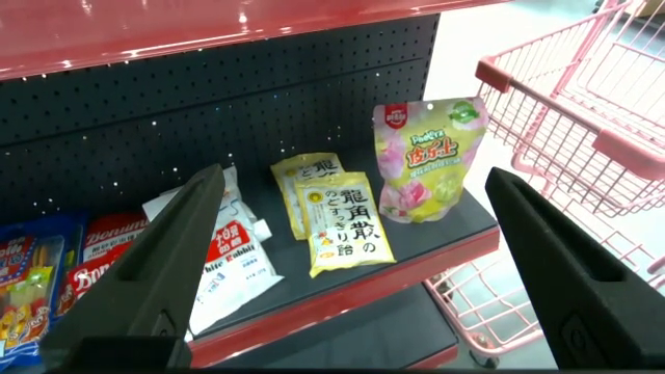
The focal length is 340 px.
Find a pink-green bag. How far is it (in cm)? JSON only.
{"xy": [428, 156], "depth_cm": 51.8}
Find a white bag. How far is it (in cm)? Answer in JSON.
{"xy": [224, 259], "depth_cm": 49.6}
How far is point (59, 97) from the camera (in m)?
0.47
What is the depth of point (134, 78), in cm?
49.4
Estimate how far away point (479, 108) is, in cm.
50.3
